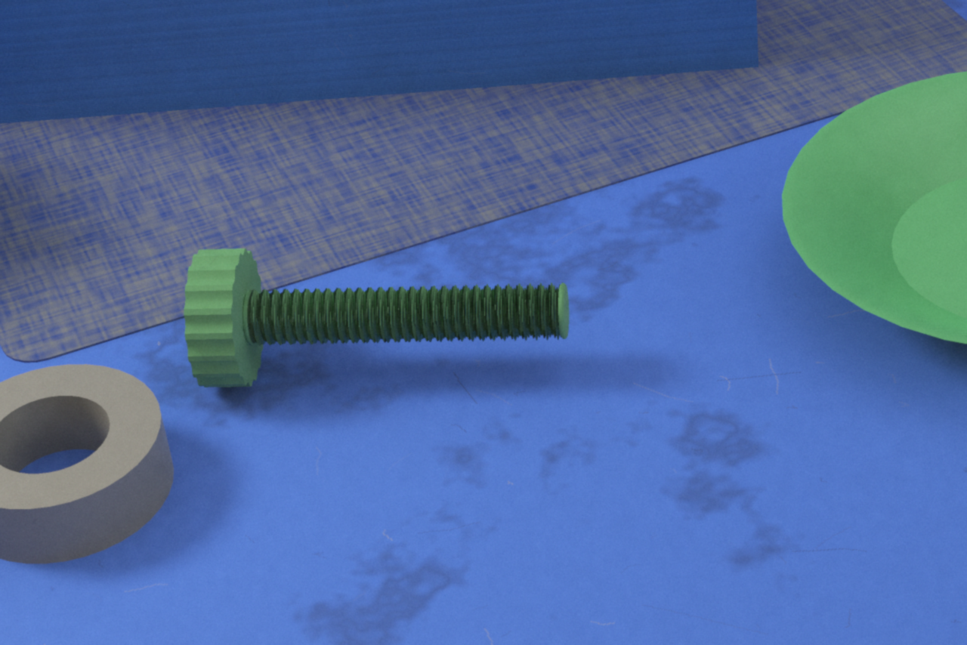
How far does the spot at (5, 44) sit from the bolt @ (260, 318)?
Approximately 17.8 centimeters.
Need depth of the bolt @ (260, 318) from the camera.
Approximately 63.7 centimeters.
Of the spot at (133, 638) and the spot at (647, 44), which has the smaller depth?
The spot at (133, 638).
Depth check: is the spot at (5, 44) in front of the spot at (205, 325) from the camera's point of view?
No.
